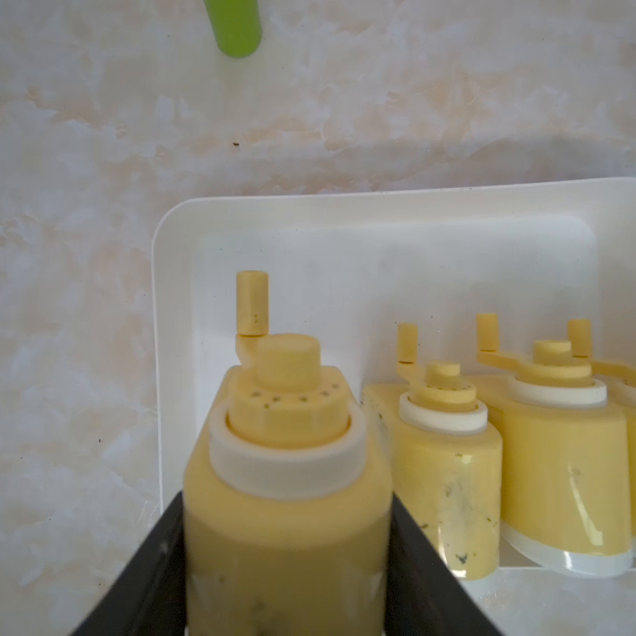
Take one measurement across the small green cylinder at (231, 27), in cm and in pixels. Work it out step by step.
True size ~ 2.8 cm
Edges: (213, 30), (261, 23)
Size in the image = sqrt((261 - 213)**2 + (30 - 23)**2) = 49 px
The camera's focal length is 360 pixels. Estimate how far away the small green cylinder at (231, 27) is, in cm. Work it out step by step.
Distance from the camera = focal length * true size / size in the image = 360 * 2.8 / 49 = 20.6 cm
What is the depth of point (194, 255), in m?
0.23
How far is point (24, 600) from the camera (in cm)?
23.1
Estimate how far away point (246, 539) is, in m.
0.07
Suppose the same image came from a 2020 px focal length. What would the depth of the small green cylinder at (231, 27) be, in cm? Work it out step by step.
Distance from the camera = focal length * true size / size in the image = 2020 * 2.8 / 49 = 115.4 cm
